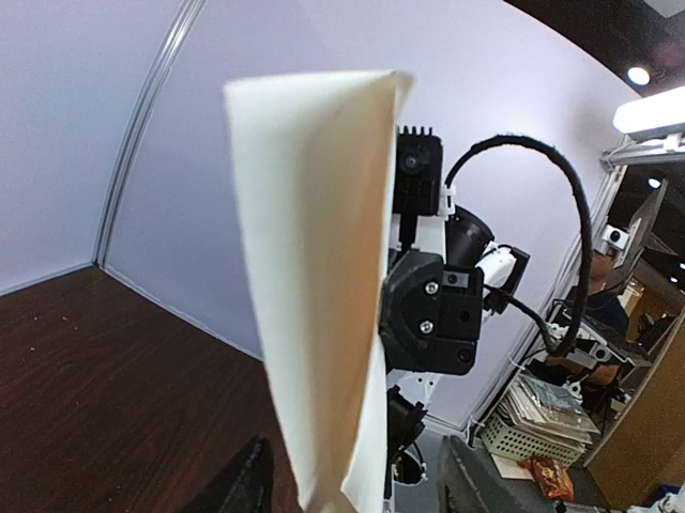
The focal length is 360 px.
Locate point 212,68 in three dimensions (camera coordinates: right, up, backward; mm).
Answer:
(-309, 440, -674)

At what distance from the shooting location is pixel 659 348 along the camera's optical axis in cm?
212.2

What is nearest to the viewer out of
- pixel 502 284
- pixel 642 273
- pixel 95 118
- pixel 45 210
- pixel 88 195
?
pixel 502 284

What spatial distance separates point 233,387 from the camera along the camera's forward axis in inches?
23.86

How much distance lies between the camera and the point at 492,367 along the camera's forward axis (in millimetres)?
757

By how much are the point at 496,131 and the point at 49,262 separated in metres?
0.986

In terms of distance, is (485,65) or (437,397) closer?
(485,65)

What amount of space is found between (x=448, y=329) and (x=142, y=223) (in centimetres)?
79.5

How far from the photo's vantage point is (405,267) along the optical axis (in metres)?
0.163

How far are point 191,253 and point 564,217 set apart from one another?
2.694 feet

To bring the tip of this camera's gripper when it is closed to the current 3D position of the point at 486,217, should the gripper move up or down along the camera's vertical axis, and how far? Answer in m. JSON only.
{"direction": "up", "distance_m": 0.154}

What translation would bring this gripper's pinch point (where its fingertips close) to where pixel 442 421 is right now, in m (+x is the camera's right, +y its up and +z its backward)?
(0.214, -0.314, -0.696)

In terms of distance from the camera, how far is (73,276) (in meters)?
0.637

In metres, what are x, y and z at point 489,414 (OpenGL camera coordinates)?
(0.322, -0.343, -0.757)

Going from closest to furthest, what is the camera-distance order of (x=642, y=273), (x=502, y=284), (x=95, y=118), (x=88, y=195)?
(x=502, y=284), (x=95, y=118), (x=88, y=195), (x=642, y=273)

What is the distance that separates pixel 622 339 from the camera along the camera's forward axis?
2.132 feet

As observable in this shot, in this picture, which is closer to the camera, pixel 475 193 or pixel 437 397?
pixel 475 193

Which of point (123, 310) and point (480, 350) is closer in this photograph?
point (123, 310)

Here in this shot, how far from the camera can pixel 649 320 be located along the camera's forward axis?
257.9 cm

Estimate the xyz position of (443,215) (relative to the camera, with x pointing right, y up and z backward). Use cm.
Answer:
(5.7, 3.3, -21.8)

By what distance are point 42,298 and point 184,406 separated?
1.215 ft

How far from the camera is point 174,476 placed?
375 millimetres

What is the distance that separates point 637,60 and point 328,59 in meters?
2.507

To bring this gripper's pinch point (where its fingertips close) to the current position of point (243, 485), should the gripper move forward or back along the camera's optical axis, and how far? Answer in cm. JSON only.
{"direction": "back", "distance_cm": 2.7}

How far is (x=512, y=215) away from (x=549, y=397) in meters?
0.459

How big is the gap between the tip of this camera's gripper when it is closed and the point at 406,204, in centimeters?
15.4

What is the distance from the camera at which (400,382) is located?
0.540m
